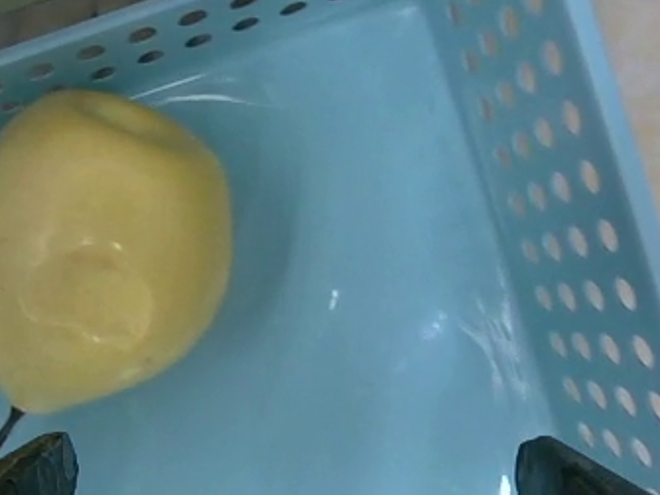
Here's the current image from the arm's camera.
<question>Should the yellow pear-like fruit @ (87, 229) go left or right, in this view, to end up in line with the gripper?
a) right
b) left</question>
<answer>a</answer>
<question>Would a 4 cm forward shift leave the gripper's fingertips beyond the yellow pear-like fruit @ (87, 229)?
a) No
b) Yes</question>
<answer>a</answer>
